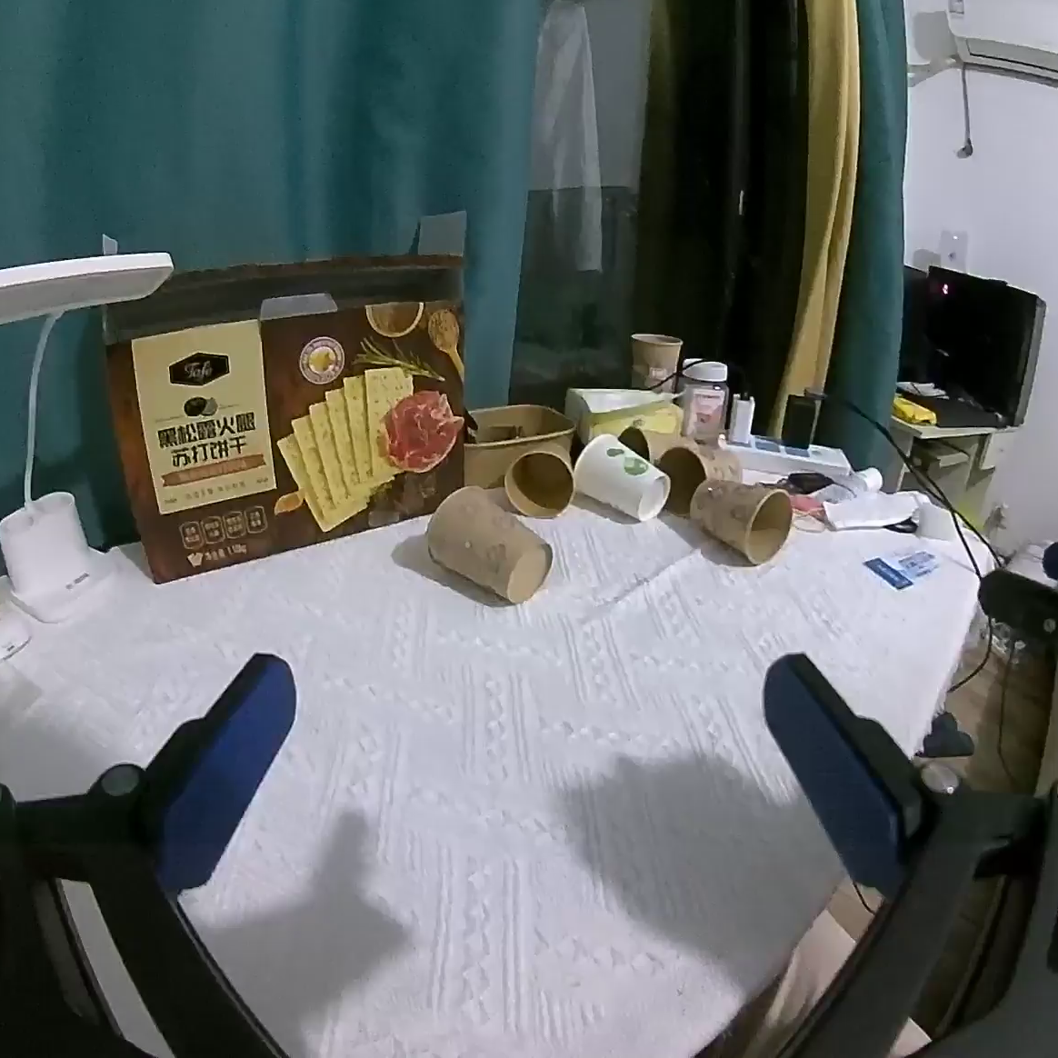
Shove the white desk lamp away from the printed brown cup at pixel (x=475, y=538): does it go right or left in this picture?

left

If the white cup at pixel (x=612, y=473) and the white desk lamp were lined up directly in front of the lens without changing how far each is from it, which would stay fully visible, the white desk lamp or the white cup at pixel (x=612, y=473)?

the white desk lamp

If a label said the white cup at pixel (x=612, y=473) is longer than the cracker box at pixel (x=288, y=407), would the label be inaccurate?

yes

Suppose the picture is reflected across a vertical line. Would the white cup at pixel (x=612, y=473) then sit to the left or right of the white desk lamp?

left

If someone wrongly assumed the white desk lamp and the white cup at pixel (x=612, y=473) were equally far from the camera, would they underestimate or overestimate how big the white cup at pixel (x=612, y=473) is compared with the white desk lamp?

underestimate

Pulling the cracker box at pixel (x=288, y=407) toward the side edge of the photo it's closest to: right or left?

left

